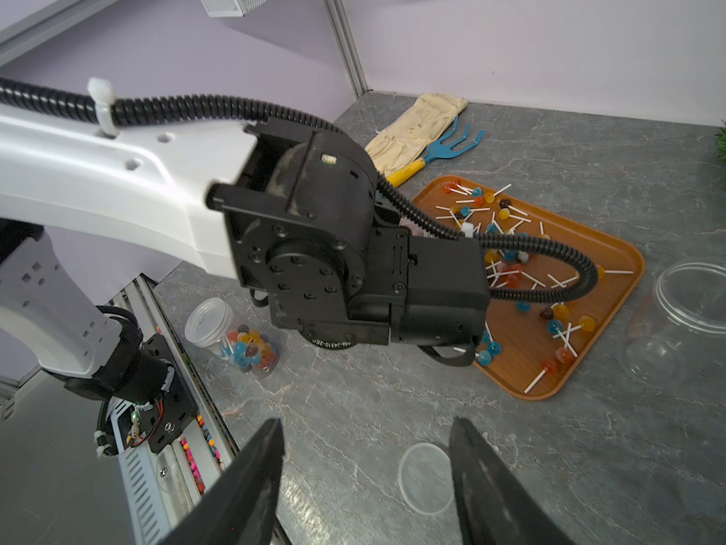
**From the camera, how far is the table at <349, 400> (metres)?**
The camera sees the table at <349, 400> at a depth of 0.373 metres.

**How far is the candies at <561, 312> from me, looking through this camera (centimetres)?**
Measured from the camera, the candies at <561, 312> is 33.7 centimetres away.

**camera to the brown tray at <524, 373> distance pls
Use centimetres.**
Measured from the camera, the brown tray at <524, 373> is 32.3 centimetres away.

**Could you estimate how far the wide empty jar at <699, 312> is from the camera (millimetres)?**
In camera coordinates, the wide empty jar at <699, 312> has a depth of 217 millimetres.

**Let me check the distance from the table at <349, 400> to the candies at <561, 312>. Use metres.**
The estimated distance from the candies at <561, 312> to the table at <349, 400> is 0.259 metres.

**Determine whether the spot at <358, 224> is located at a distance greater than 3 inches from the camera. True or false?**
True.

